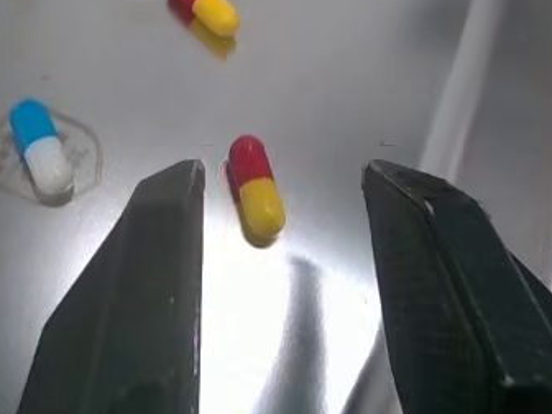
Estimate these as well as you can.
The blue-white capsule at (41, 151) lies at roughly 11.9 centimeters from the camera.
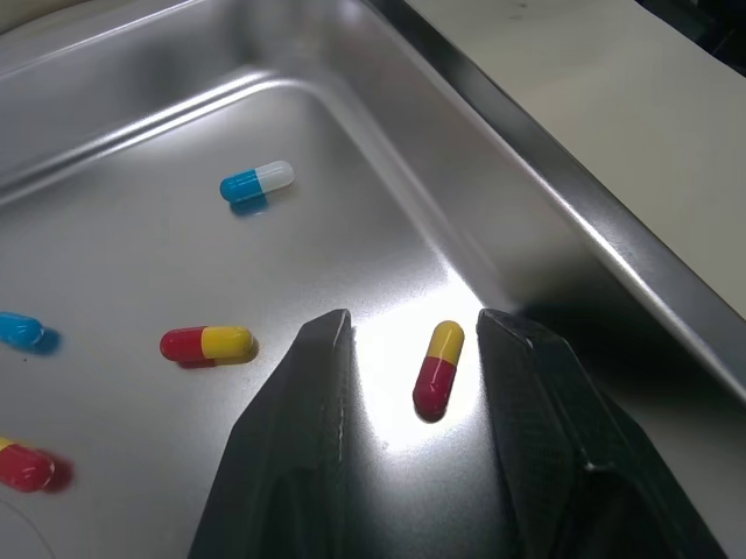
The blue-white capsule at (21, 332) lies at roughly 10.6 centimeters from the camera.
